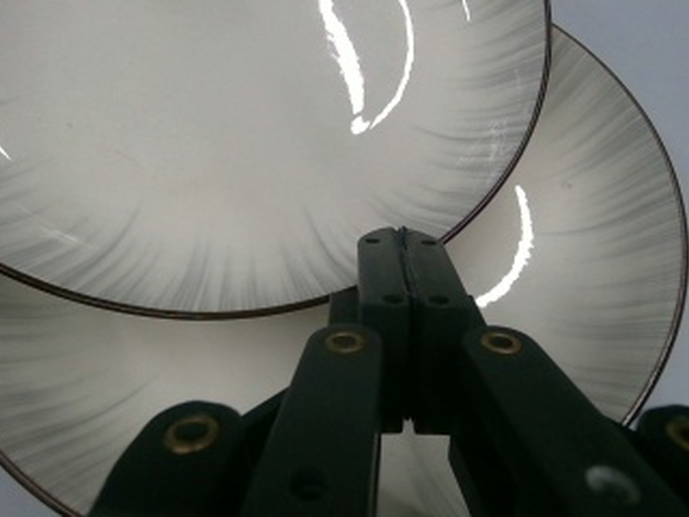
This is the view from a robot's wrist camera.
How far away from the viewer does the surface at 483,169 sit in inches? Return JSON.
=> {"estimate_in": 5.7}
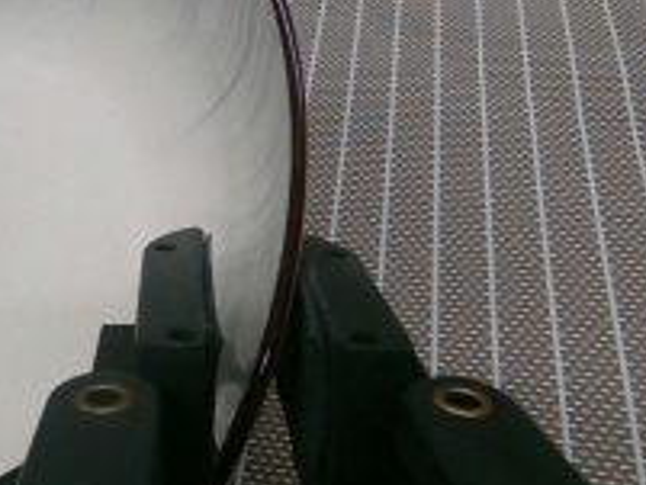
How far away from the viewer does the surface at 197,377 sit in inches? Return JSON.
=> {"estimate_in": 2.9}
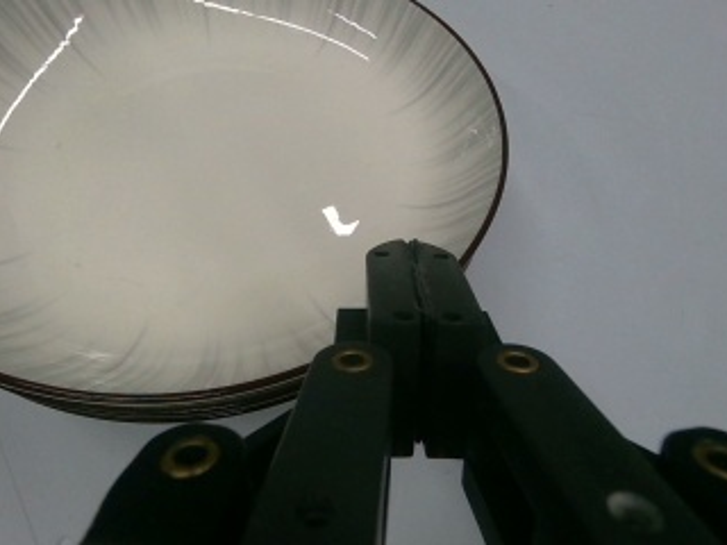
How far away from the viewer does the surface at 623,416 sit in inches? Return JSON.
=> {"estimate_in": 5.9}
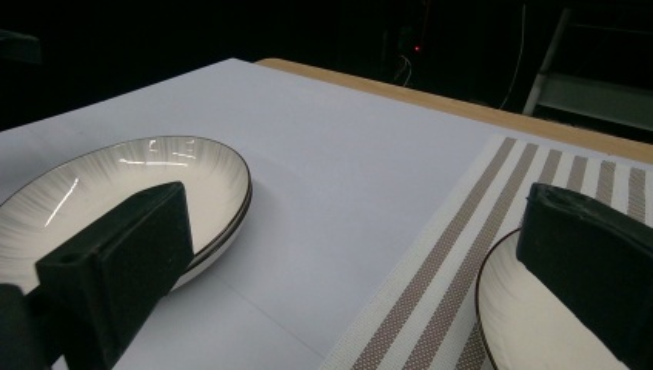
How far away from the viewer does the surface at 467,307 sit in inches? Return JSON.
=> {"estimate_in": 8.2}
